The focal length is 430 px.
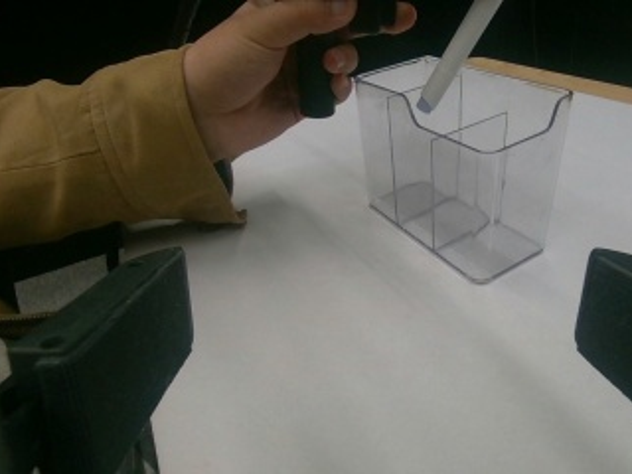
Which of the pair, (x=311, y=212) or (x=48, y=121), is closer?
(x=48, y=121)

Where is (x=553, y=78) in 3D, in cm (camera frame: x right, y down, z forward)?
(33.9, -22.6, 59.1)

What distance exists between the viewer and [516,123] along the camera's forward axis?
252 mm

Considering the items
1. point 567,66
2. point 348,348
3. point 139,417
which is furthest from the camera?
point 567,66

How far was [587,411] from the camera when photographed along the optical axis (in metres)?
0.180

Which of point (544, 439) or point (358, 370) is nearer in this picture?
point (544, 439)

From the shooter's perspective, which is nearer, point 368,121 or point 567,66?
point 368,121

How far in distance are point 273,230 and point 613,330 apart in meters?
0.276

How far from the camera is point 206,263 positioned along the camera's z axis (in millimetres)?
312

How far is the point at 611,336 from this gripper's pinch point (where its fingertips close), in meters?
0.055

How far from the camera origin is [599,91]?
526mm

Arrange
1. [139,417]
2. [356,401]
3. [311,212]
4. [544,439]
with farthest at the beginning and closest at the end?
[311,212], [356,401], [544,439], [139,417]

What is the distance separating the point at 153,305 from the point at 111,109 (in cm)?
24.8

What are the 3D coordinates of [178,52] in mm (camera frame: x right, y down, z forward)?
(-87, -118, 278)

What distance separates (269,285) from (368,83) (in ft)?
0.476

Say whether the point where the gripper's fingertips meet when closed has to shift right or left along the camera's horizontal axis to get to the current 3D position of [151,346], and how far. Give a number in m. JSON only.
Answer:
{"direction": "left", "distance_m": 0.042}

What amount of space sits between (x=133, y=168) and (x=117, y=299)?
0.243m

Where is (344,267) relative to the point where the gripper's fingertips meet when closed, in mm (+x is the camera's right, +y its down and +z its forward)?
(5, 14, 175)

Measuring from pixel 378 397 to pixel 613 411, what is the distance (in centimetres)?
10.2

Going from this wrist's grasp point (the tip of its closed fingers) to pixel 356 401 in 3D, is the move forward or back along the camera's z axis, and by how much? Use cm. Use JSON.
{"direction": "forward", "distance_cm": 9.1}

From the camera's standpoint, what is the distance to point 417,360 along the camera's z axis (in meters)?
0.217

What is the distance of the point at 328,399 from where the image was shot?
0.676ft

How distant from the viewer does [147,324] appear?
0.073 metres

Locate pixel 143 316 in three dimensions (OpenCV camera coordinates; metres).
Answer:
(-0.028, 0.013, 0.072)

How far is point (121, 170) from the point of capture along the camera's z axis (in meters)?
0.289

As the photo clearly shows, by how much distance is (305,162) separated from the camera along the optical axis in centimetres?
43.2

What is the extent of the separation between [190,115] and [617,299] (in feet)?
0.838
